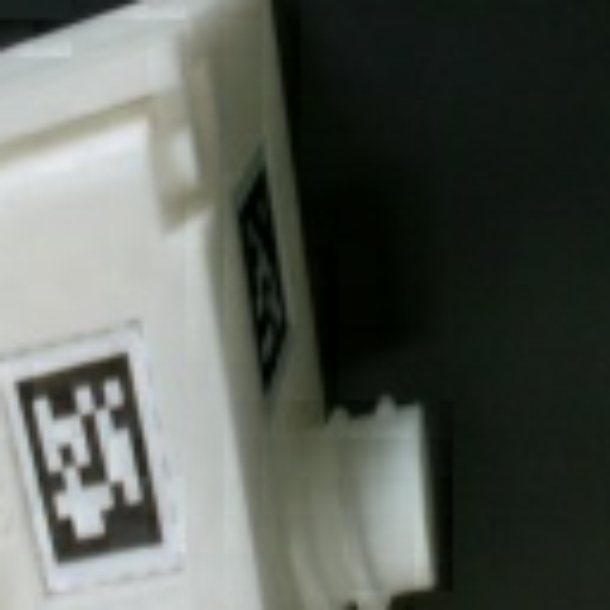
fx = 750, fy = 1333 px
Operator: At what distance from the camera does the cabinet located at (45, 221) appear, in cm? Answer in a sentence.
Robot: The cabinet located at (45, 221) is at a depth of 11.8 centimetres.
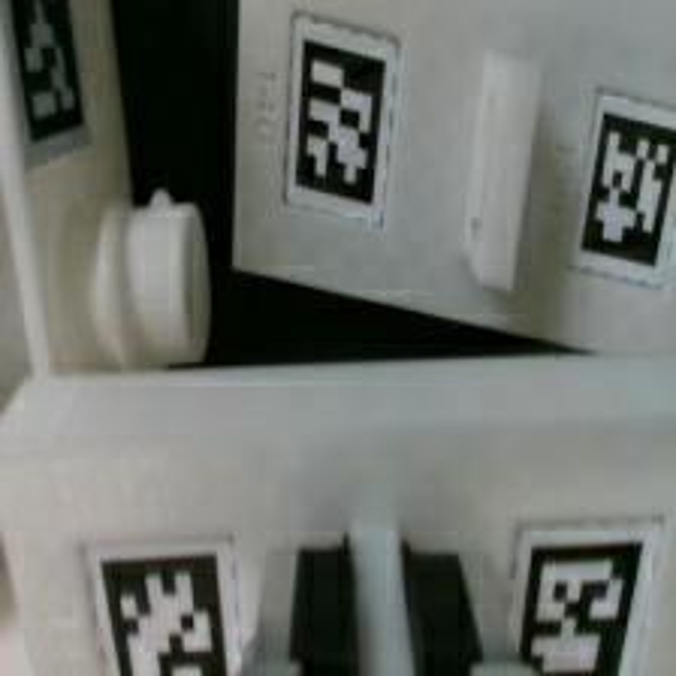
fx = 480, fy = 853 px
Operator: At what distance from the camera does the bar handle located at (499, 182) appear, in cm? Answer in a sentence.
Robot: The bar handle located at (499, 182) is at a depth of 10.4 centimetres.
